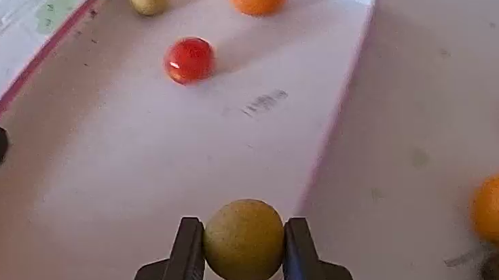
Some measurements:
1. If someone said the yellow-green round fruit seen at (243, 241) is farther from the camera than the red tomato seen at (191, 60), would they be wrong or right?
Wrong.
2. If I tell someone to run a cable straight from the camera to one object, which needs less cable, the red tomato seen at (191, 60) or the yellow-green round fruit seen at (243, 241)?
The yellow-green round fruit.
